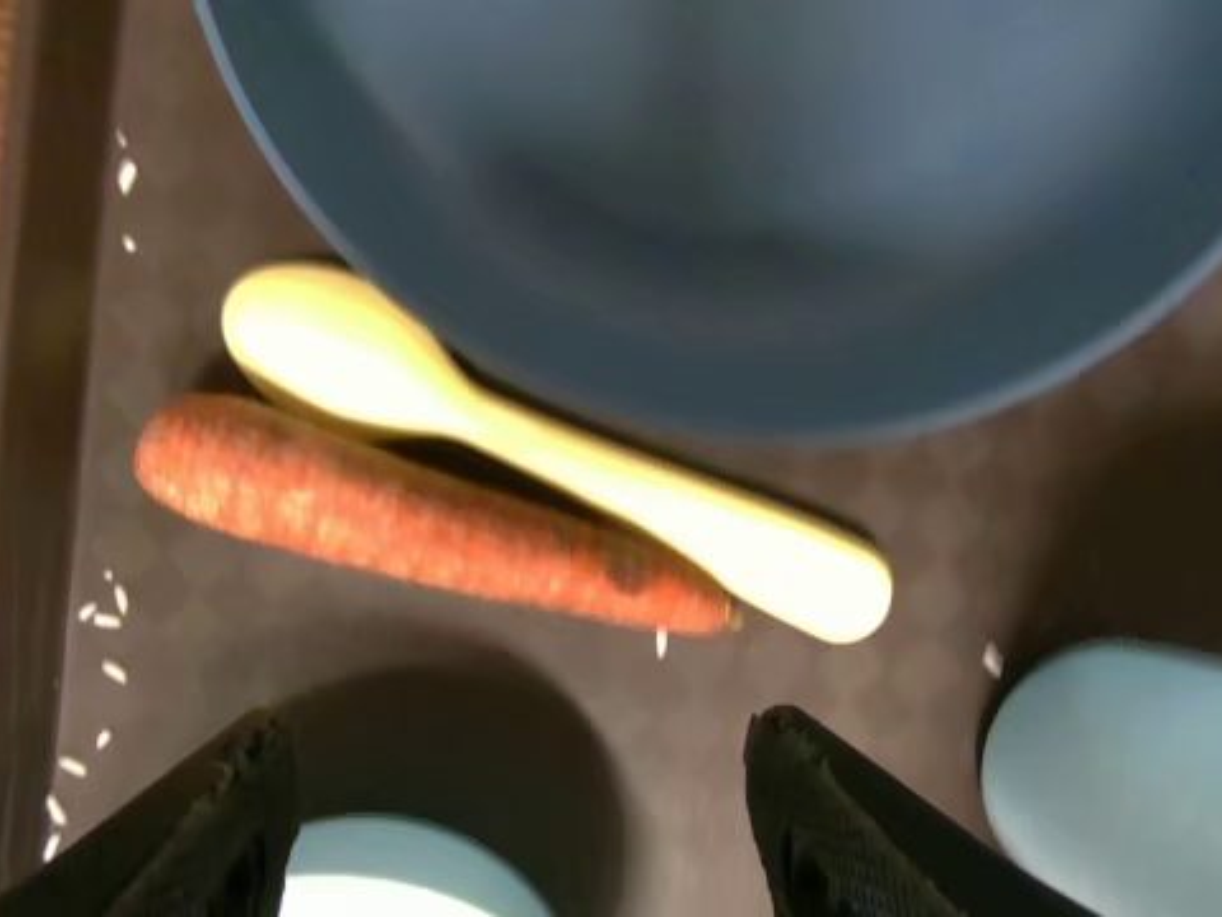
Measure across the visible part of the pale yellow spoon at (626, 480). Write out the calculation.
Real size ≈ 16.0 cm
Opposite edges: (230, 291), (887, 605)
Size in pixels = √((887 − 230)² + (605 − 291)²) = 728 px
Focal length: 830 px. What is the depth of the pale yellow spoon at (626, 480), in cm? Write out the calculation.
Depth = focal length × real size ÷ size in pixels = 830 × 16.0 ÷ 728 = 18.2 cm
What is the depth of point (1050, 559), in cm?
18.9
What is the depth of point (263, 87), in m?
0.136
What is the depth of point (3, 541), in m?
0.177
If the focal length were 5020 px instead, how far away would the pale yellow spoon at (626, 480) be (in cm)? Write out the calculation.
Depth = focal length × real size ÷ size in pixels = 5020 × 16.0 ÷ 728 = 110.3 cm
